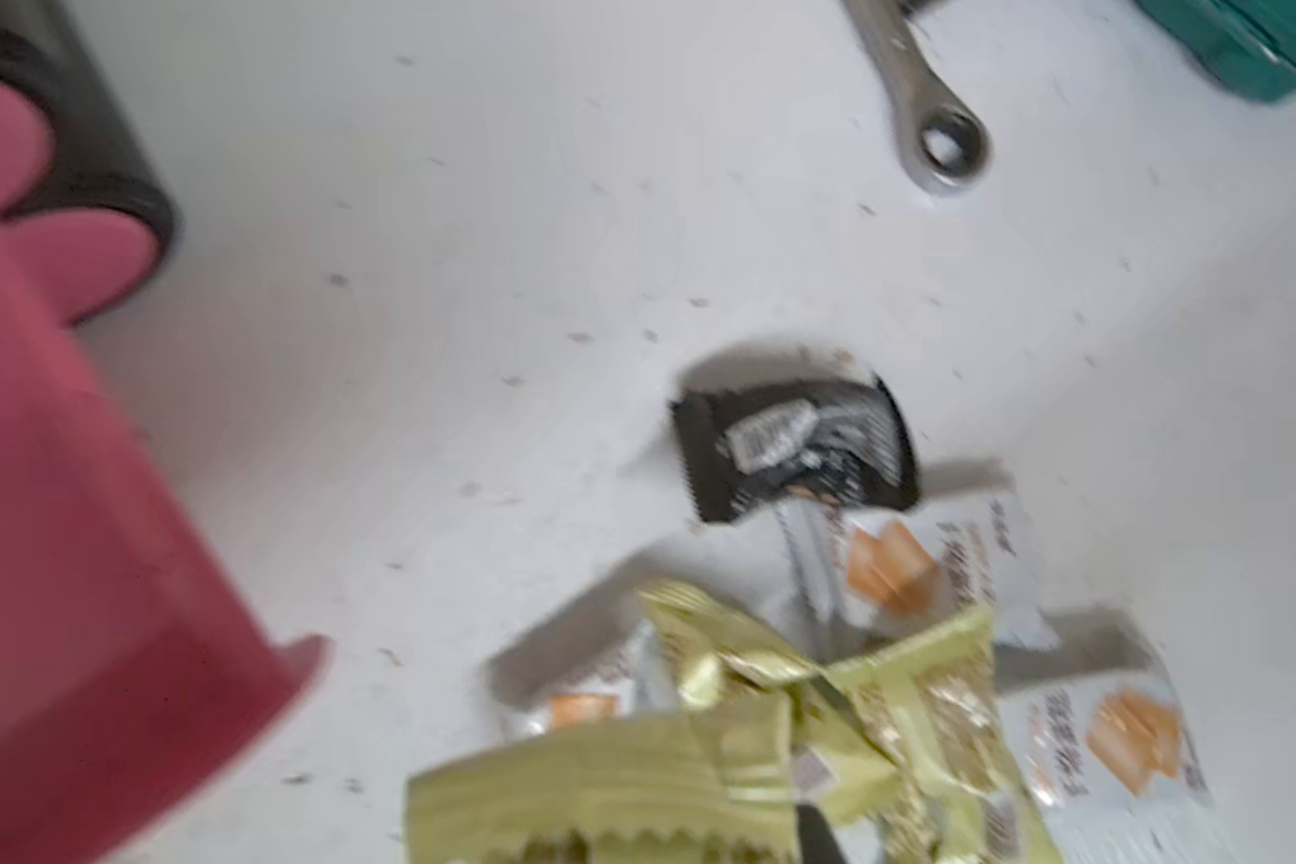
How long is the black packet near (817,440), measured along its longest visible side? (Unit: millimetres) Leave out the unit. 71
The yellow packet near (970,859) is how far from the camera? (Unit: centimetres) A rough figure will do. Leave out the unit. 25
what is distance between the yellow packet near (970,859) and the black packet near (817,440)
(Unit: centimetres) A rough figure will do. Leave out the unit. 12
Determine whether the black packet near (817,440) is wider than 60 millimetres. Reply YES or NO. NO
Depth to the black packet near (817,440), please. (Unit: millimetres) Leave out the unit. 266
